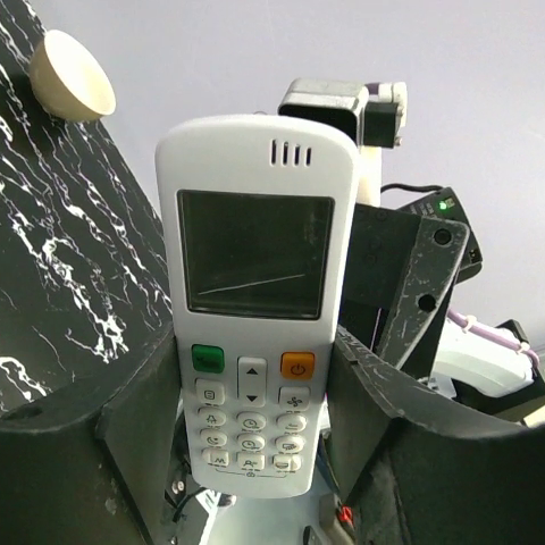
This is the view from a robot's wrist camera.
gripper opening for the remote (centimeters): 5
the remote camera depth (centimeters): 10
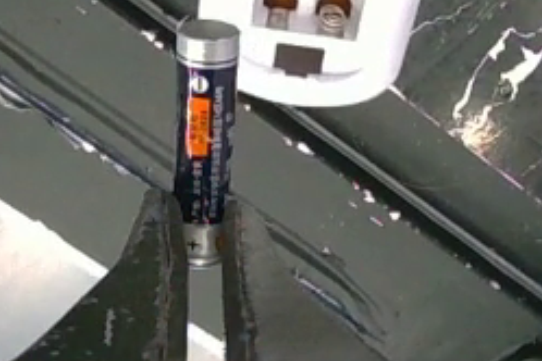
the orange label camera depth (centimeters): 13
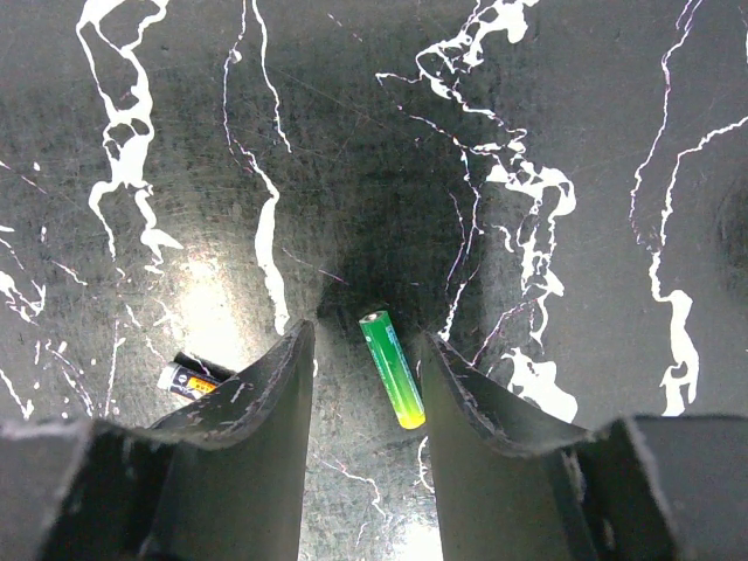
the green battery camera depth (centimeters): 15
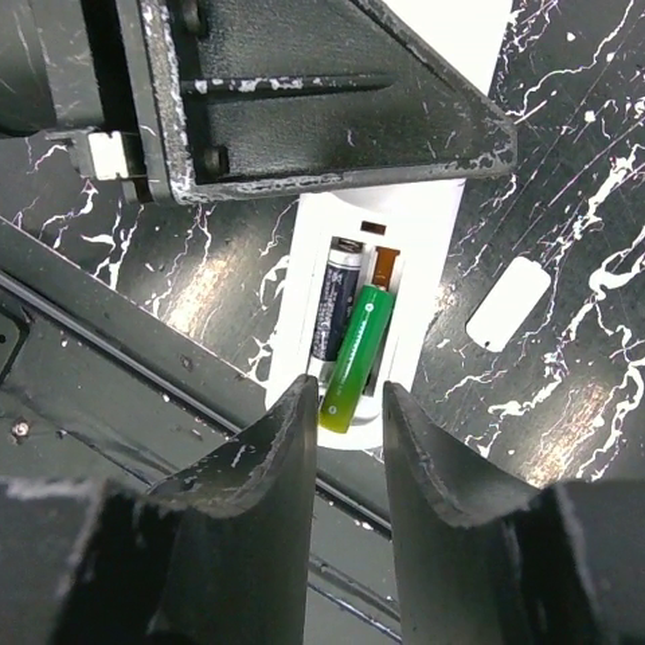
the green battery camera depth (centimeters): 15
